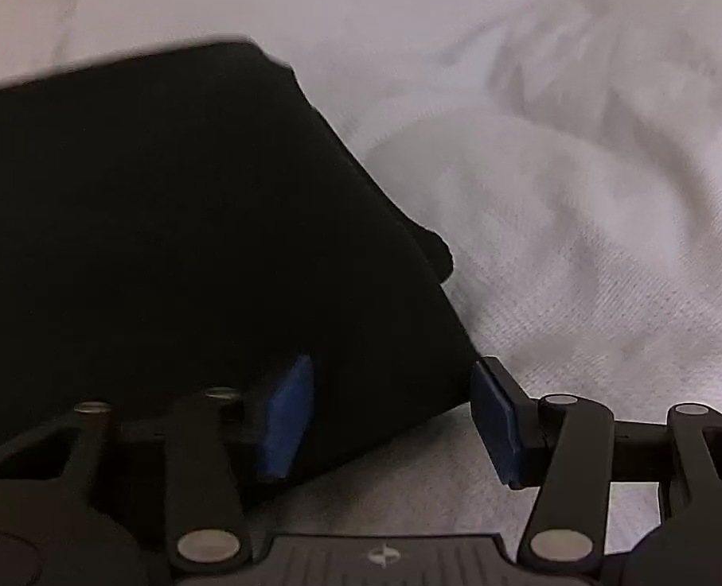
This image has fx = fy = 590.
Question: The spot at 80,88 or the spot at 470,83, which one's closer?
Answer: the spot at 80,88

Question: Range to the spot at 198,258?
Answer: about 18.1 cm

Question: Report the depth value at the spot at 106,3.
Answer: about 54.7 cm

Question: What depth would a depth sensor at the camera report for the spot at 699,183?
Answer: about 25.2 cm

Question: The spot at 699,183 and the spot at 470,83: distance?
Answer: about 19.2 cm

Question: how far away is the spot at 460,217 from the camera in this shot
Answer: about 25.7 cm

Question: Is the spot at 704,419 out past 4 cm from the camera?
Answer: yes

